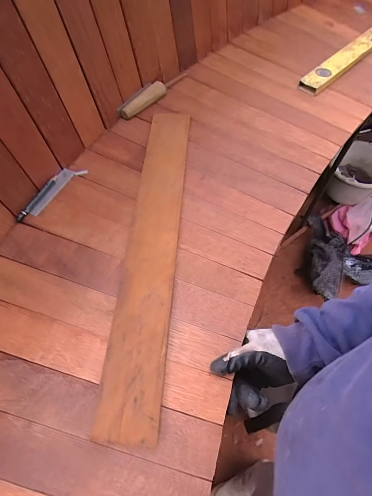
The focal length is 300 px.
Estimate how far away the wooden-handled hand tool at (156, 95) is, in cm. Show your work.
Opposite edges: (119, 115), (185, 71)
Real size across the line of sight ≈ 17.8 cm
Size in pixels = sqrt((185 - 119)^2 + (115 - 71)^2) = 79 px
Depth = focal length * real size / size in pixels = 300 * 17.8 / 79 = 67.6 cm
